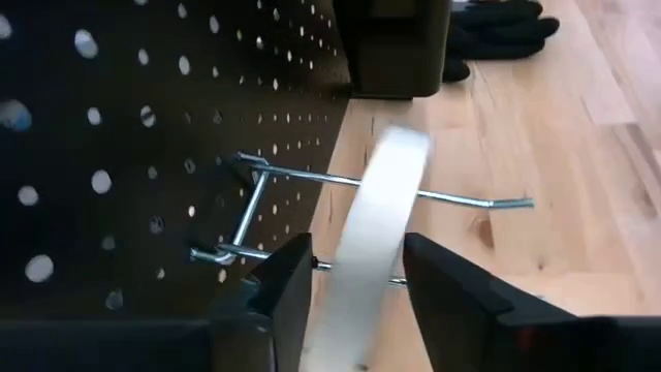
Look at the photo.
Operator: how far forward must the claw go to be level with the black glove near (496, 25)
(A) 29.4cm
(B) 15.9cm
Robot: (A)
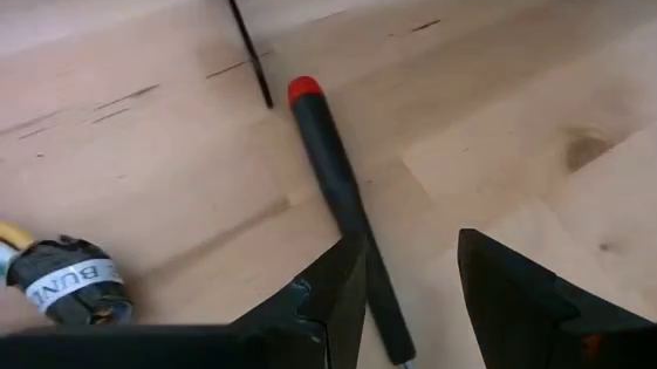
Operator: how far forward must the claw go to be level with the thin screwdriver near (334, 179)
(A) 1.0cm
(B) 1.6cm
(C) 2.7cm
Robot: (C)
